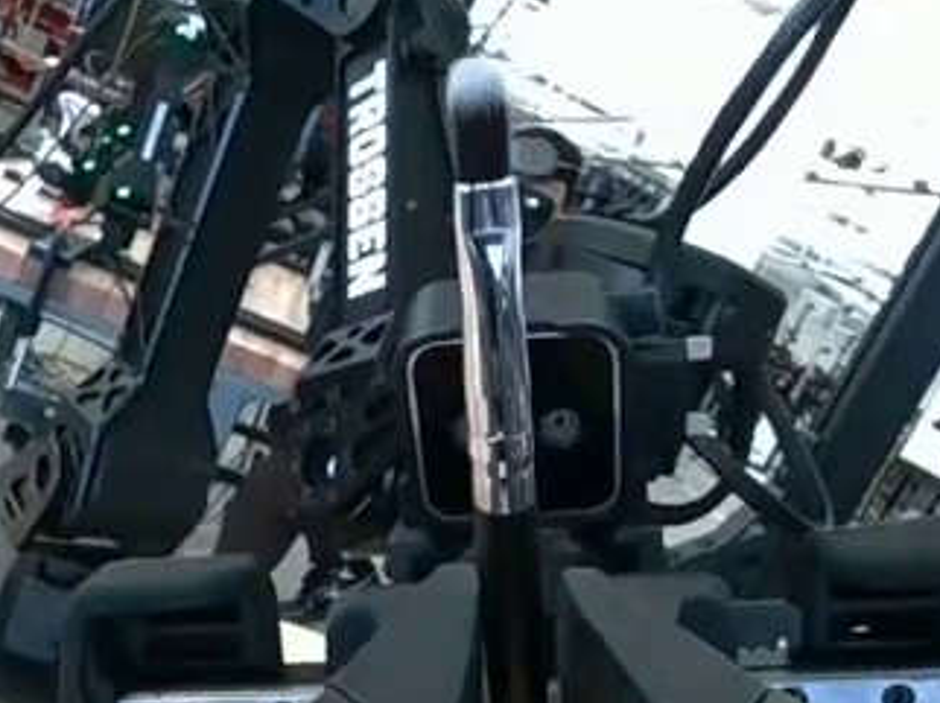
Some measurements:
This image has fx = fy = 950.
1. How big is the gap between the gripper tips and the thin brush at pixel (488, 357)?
34 mm
